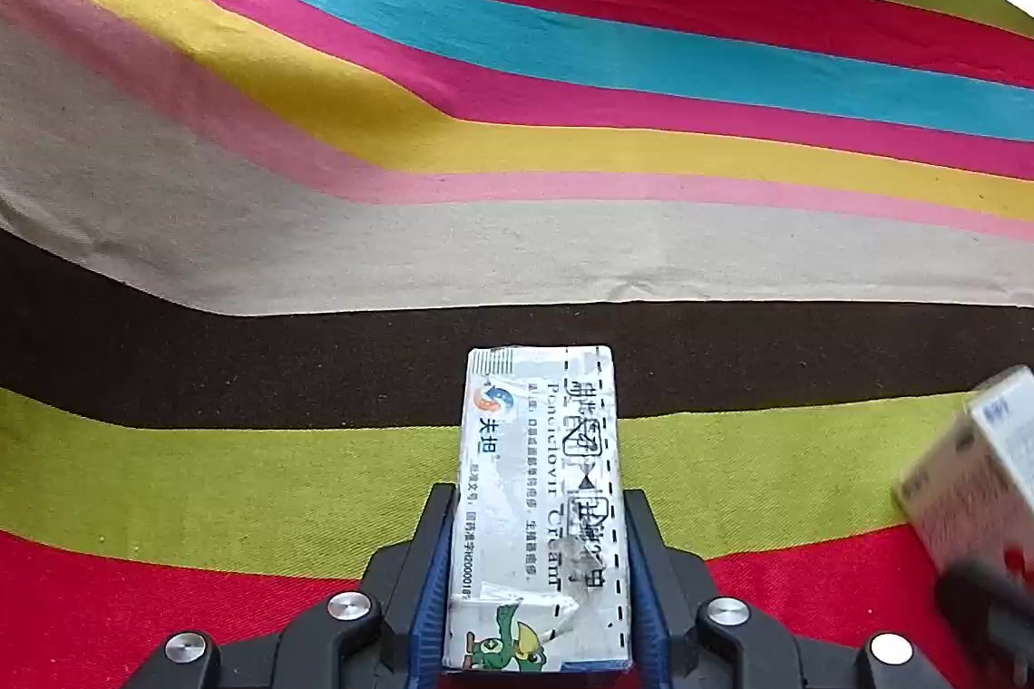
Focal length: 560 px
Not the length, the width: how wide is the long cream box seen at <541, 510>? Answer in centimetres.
Just about 3.2 centimetres.
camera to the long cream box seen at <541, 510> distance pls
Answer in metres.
Its depth is about 0.100 metres.
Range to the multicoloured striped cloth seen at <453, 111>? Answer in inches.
Looks like 8.5 inches.
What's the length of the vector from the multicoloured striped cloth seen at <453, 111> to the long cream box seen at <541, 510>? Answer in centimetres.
I get 17.6 centimetres.
